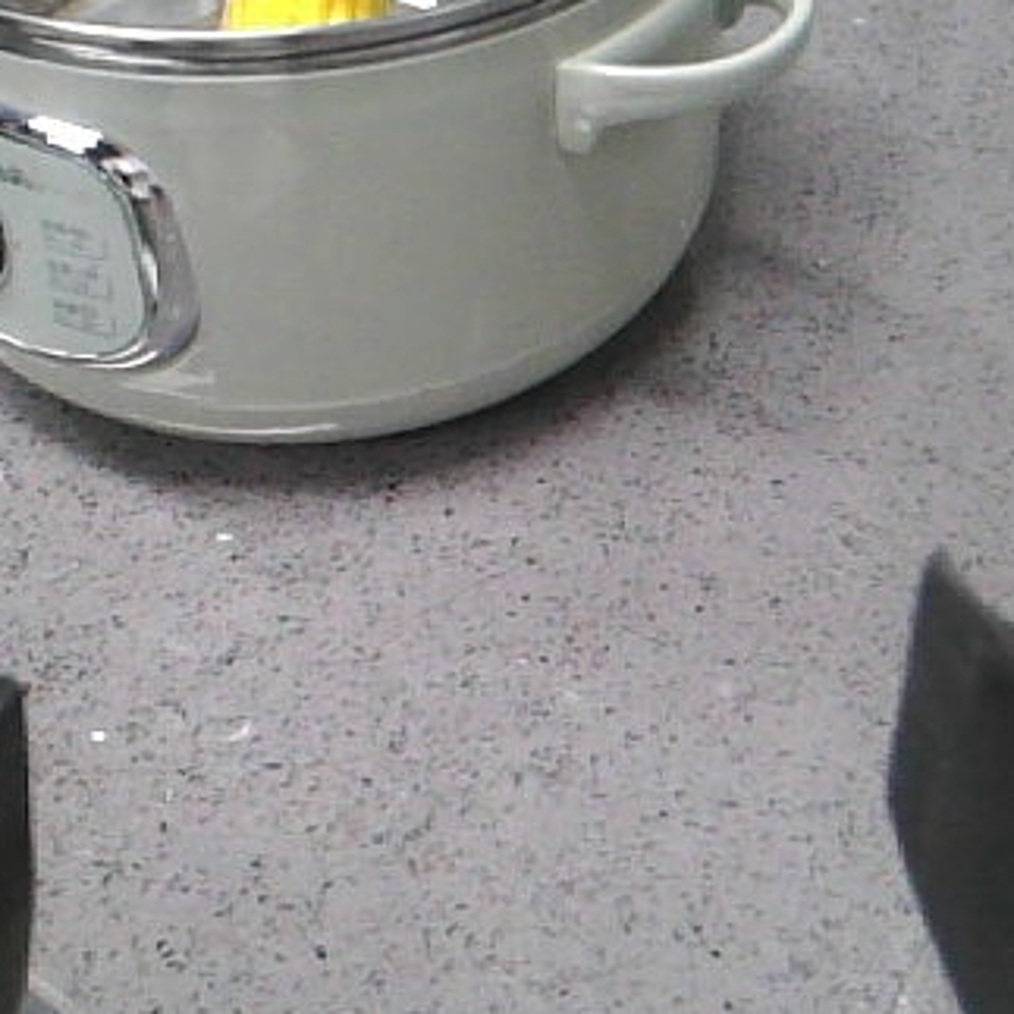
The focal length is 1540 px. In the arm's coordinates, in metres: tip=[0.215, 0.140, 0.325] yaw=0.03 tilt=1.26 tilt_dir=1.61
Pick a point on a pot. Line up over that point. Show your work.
Pot: at (299, 221)
Going straight down, the gripper lands: below the image
Offset right in the image ≈ -0.037 m
Offset up in the image ≈ 0.215 m
Image right, in the arm's axes = (cos(yaw), sin(yaw)) = (cos(0.03), sin(0.03)) = (1.000, 0.030)
Image up, in the arm's axes = (-sin(yaw), cos(yaw)) = (-0.030, 1.000)
Move = offset right × image right + offset up × image up = -0.037 × (1.000, 0.030) + 0.215 × (-0.030, 1.000) = (-0.043, 0.214) m
Goal = tip + move = (0.215, 0.140) + (-0.043, 0.214) = (0.172, 0.354) m
Length of the move = √((-0.043)² + 0.214²) = 0.218 m
Lined up already (within 0.02 m)? 0.218 ≥ 0.02, so no
